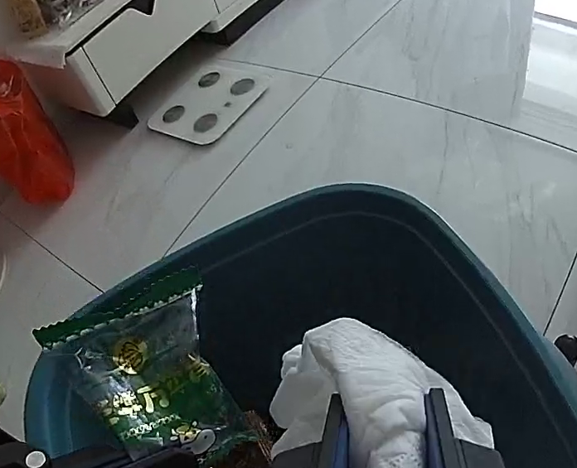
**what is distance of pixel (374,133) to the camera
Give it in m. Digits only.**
1.21

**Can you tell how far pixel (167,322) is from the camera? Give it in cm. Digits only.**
18

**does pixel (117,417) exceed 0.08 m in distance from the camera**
Yep.

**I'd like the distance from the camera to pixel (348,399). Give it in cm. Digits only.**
11

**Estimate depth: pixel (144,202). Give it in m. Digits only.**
1.25

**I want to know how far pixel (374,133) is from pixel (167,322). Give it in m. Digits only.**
1.09

